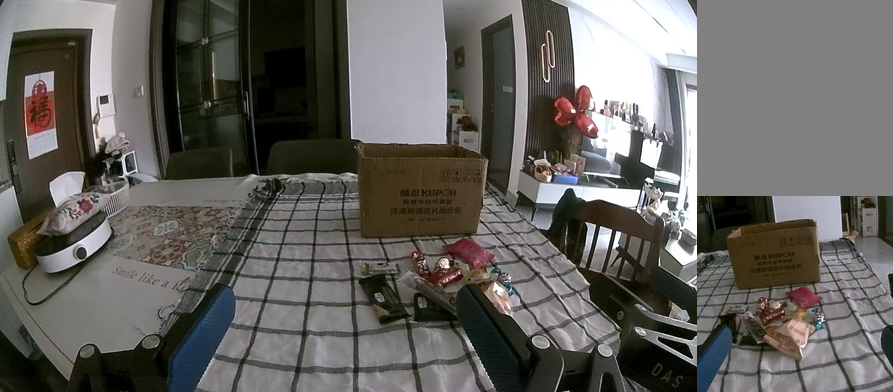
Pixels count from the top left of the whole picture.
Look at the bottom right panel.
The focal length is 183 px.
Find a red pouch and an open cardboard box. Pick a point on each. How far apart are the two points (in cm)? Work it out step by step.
Red pouch: at (804, 297), depth ≈ 39.8 cm
Open cardboard box: at (774, 254), depth ≈ 44.2 cm
Difference across the image ≈ 12.3 cm
Depth difference = 44.2 − 39.8 = 4.4 cm
Distance = √(difference across the image² + depth difference²) = √(12.3² + 4.4²) = 13.1 cm
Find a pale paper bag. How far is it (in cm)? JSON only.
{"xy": [790, 334], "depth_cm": 27.1}
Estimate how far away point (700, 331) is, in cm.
32.5
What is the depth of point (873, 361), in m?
0.237
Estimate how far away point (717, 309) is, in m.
0.401
